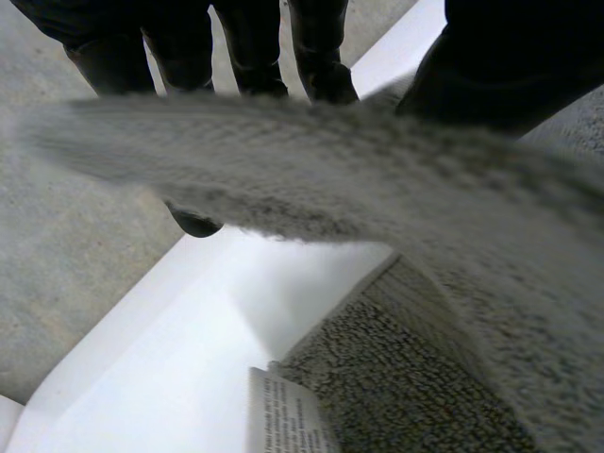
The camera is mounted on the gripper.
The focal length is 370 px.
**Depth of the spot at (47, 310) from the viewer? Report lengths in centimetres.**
44.7 centimeters

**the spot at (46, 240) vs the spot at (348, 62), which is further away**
The spot at (348, 62)

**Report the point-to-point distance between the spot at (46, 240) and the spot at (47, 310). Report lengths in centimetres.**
8.9 centimeters

